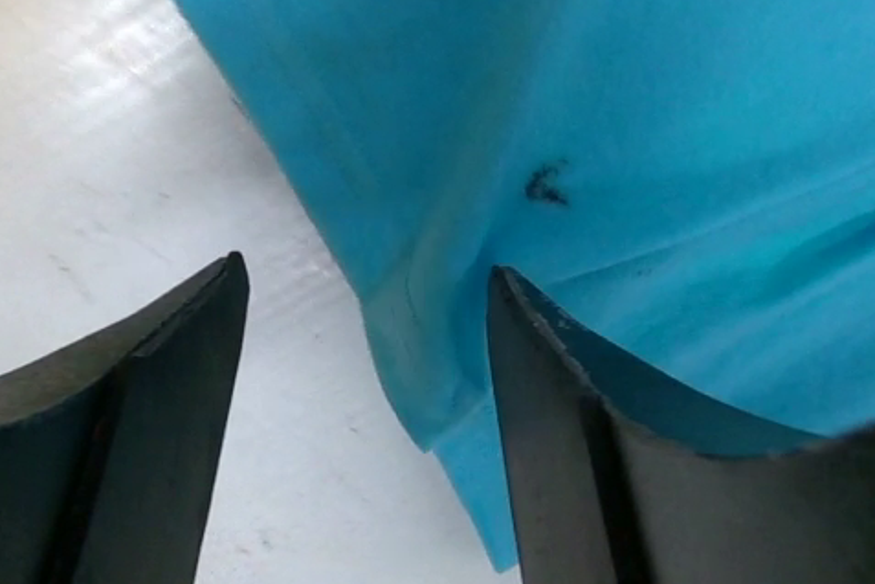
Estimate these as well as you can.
Query: How much left-right adjustment before the fingers are lined up with the fabric near (619, 22)? Measure in metres.
Result: right by 0.056
Query: Could you estimate how far the fabric near (619, 22) is from the camera? Measure in metres. Just the number.
Result: 0.161
